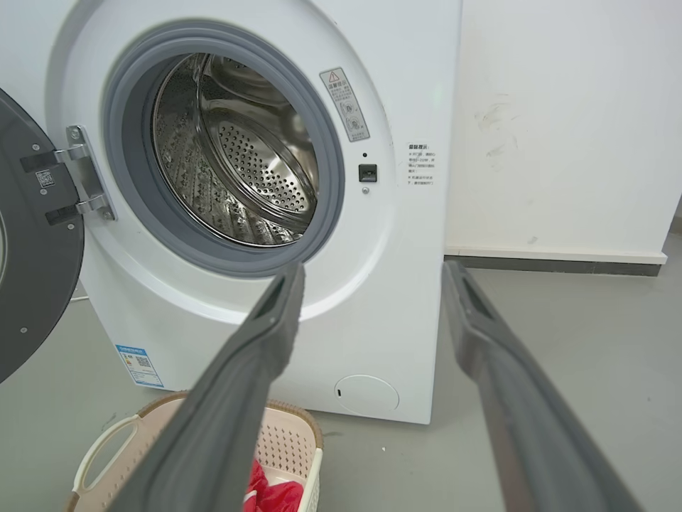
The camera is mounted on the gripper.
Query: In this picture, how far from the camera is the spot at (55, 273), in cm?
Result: 51.2 cm
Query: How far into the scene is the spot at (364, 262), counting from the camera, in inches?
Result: 19.5 in
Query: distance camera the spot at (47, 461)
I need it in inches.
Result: 26.2 in
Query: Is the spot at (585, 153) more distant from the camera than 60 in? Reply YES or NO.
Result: NO
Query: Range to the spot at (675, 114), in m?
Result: 0.783 m
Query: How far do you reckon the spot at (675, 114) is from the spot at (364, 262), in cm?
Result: 91.6 cm
